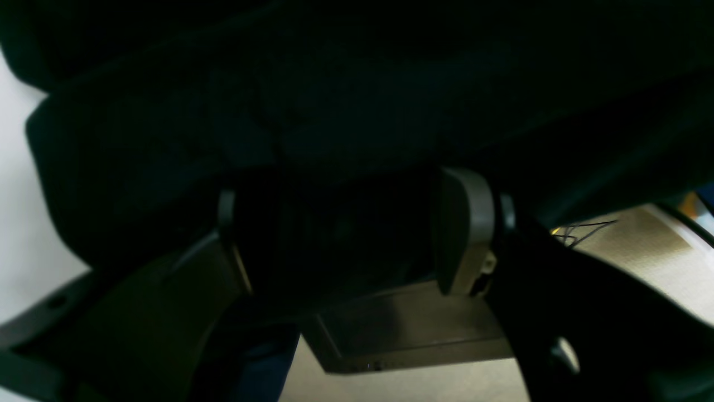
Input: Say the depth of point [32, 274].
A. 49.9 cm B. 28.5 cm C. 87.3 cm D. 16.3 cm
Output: D
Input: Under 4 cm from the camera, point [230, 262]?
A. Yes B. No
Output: B
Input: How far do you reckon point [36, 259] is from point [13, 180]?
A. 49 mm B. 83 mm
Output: A
